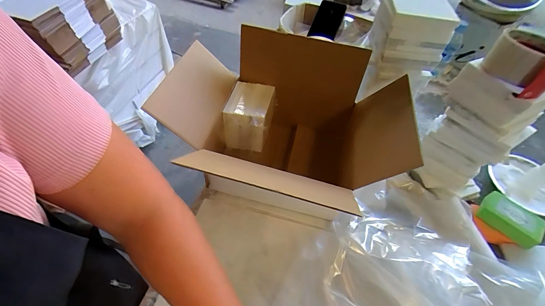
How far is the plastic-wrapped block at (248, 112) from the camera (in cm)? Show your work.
Edge pixels: (248, 82), (248, 151)
Physical size ≈ 13.9 cm
Size in pixels = 151 - 82 = 69 px
Focal length ≈ 280 px
Depth = focal length · physical size / size in pixels = 280 · 13.9 / 69 = 56.4 cm
